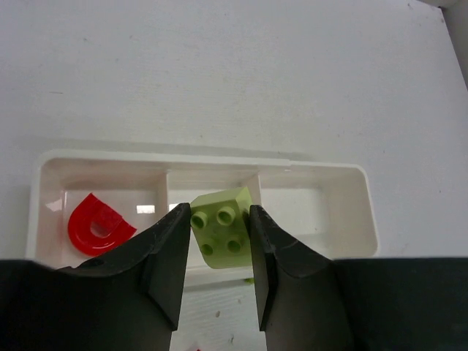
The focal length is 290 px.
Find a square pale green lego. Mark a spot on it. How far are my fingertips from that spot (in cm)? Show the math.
Where the fingertips would meet: pixel (224, 210), depth ~ 14.9 cm
Square pale green lego: pixel (221, 233), depth ~ 14.9 cm
Ahead = object depth - fingertip depth = 14.9 - 14.9 = 0.0 cm
Right of the fingertips ~ -0.2 cm
Down from the fingertips ~ 1.2 cm
Total distance = sqrt(ahead**2 + right**2 + down**2) = sqrt(0.0**2 + (-0.2)**2 + 1.2**2) = 1.2 cm
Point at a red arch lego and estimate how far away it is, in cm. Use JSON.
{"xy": [82, 228], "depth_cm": 22.2}
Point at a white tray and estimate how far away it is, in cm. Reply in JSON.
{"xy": [371, 220], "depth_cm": 29.3}
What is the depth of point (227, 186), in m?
0.293
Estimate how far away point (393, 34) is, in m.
0.501
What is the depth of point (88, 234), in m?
0.224
